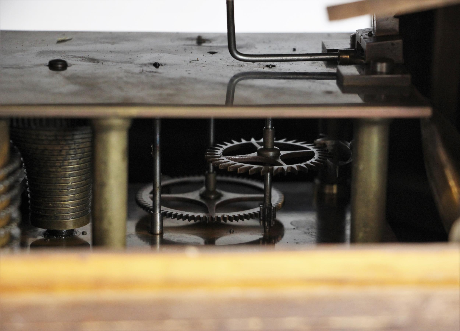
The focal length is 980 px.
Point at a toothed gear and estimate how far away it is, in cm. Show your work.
Location: (209, 203)
Endpoints: (135, 199), (283, 199)
Span in the image = 283 - 135 = 148 px
Real span ≈ 4.5 cm
Depth = focal length * real span / span in the image = 980 * 4.5 / 148 = 29.8 cm
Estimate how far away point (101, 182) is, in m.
0.215
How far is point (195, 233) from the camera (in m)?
0.281
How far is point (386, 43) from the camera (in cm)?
24.0
